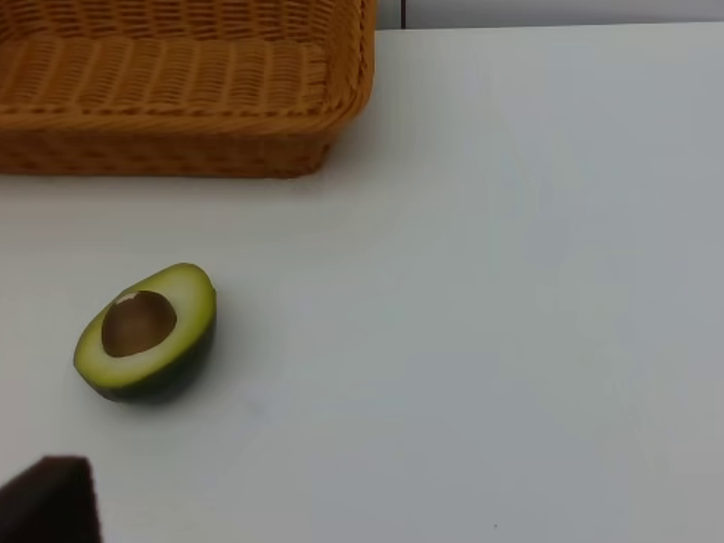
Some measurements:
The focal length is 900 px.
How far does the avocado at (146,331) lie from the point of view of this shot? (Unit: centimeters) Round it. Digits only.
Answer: 44
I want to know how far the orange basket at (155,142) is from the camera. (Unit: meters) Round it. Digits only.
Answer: 0.53
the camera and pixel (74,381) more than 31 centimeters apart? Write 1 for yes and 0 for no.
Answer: 1
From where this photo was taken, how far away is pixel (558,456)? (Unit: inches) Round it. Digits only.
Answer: 17
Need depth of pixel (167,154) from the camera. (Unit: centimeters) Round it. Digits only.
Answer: 54
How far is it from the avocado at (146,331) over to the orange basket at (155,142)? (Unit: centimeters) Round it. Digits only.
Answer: 14
